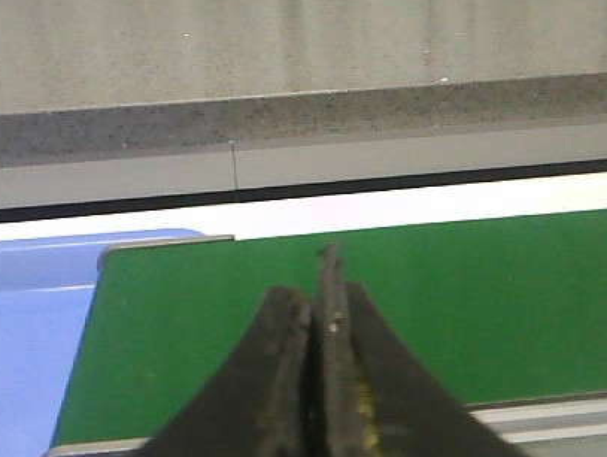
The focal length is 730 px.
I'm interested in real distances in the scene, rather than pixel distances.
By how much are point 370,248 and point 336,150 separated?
0.199 metres

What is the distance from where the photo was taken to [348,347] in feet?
0.310

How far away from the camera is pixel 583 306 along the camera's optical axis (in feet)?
1.205

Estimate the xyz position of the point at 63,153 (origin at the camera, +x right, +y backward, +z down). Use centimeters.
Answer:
(-19.1, -58.3, -6.0)

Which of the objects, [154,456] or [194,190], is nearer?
[154,456]

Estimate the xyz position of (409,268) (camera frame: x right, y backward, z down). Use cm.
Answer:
(5.8, -40.4, 2.2)

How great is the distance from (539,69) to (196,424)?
594 mm

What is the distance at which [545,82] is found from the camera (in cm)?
59.1

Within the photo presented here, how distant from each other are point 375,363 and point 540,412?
0.829ft

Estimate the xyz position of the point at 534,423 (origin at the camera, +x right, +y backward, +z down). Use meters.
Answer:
(0.098, -0.320, 0.082)

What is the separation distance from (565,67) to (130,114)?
0.364 metres

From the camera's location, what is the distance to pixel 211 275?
0.408 m

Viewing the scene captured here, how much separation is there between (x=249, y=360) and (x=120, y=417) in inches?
9.72

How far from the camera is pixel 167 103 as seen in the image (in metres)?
0.571

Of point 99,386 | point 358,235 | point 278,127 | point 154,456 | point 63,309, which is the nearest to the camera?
point 154,456

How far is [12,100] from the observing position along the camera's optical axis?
58.8 cm

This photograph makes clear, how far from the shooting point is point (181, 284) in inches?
15.76

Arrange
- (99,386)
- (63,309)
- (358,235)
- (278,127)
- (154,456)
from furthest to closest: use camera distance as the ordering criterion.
(278,127) → (63,309) → (358,235) → (99,386) → (154,456)

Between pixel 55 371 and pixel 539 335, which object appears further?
pixel 55 371

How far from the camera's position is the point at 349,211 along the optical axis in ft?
1.964

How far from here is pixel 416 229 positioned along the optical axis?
437 mm

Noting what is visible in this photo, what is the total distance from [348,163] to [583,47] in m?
0.250

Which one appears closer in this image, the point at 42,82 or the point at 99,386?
the point at 99,386
